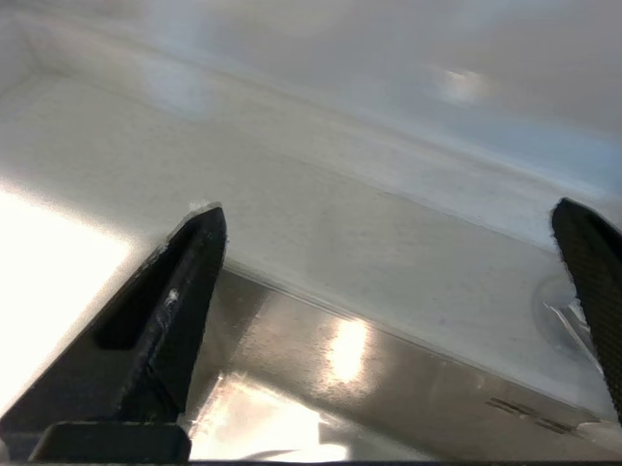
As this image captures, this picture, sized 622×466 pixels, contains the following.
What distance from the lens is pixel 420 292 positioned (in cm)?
22.8

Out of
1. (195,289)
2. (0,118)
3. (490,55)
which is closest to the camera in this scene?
(195,289)

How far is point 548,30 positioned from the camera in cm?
17.3

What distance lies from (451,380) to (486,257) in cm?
7.3

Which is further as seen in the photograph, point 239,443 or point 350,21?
point 239,443

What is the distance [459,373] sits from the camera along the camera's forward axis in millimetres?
222

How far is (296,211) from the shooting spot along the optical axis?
0.831 feet

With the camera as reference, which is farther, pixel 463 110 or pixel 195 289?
pixel 463 110

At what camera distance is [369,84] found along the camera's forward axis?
0.234 m

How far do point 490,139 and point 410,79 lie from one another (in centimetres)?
5.4

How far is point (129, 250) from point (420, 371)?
0.175m

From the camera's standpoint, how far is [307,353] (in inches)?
11.75

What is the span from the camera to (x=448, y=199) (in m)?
0.258

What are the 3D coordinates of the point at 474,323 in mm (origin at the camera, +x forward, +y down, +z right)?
(218, 49, 88)

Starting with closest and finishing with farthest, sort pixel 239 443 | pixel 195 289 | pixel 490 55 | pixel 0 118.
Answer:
pixel 195 289 < pixel 490 55 < pixel 0 118 < pixel 239 443

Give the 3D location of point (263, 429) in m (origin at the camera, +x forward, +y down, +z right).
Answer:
(0.384, 0.178, -0.043)

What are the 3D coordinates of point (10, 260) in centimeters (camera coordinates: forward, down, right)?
(22.5, 1.4, -15.0)

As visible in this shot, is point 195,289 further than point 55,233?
No

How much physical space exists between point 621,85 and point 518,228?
9.6cm

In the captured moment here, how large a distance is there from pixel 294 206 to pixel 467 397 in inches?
6.09

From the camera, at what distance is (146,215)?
245mm

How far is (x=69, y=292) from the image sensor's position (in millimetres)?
219

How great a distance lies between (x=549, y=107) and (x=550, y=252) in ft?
0.291
